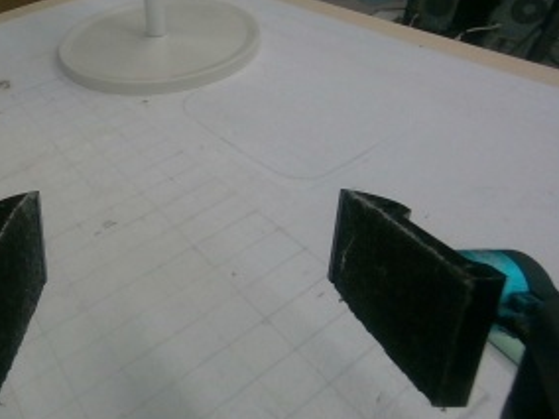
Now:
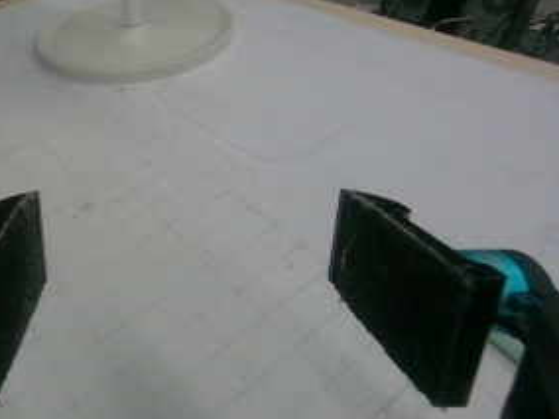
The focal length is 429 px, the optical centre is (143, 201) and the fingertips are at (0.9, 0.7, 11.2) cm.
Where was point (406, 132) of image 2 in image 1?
[441, 153]
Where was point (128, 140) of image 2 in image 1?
[152, 154]
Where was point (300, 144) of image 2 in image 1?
[329, 163]
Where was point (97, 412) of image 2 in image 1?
out of view
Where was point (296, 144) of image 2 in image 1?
[325, 163]
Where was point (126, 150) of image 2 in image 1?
[150, 165]
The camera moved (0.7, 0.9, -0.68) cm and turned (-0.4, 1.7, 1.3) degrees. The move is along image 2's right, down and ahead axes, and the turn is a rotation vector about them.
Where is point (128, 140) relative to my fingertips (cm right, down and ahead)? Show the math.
Same point in image 1: (152, 154)
Lens distortion: small
With the camera's turn undone = (152, 154) rotated by (0.4, -1.7, -1.3) degrees = (138, 151)
Parallax in y = 151 - 140 = 11 px
Pixels from centre = 151 - 201 = -50 px
Depth = (focal length * move down - pixels from centre * move ahead) / parallax = (429 * 0.9 - (-50) * (-0.68)) / 11 = (386.1 - 34) / 11 = 352.1 / 11 = 32.0 cm
Right of the camera = (x - centre x) * depth / focal length = (128 - 143) * 32.0 / 429 = -1.1 cm
Down from the camera = (y - centre y) * depth / focal length = (140 - 201) * 32.0 / 429 = -4.6 cm
Offset = (right, down, depth) - fingertips = (-1.1, -4.6, 32.0) - (0.9, 0.7, 11.2) = (-2.0, -5.3, 20.8) cm
Between the fingers? no
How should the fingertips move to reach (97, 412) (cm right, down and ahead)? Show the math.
Same point in image 1: out of view, so can't triangulate
Depth ≈ 18.2 cm
Right of the camera = (x - centre x) * depth / focal length = (97 - 143) * 18.2 / 429 = -2.0 cm
Down from the camera = (y - centre y) * depth / focal length = (412 - 201) * 18.2 / 429 = 9.0 cm
Offset = (right, down, depth) - fingertips = (-2.0, 9.0, 18.2) - (0.9, 0.7, 11.2) = (-2.9, 8.3, 7.0) cm
Between the fingers? no
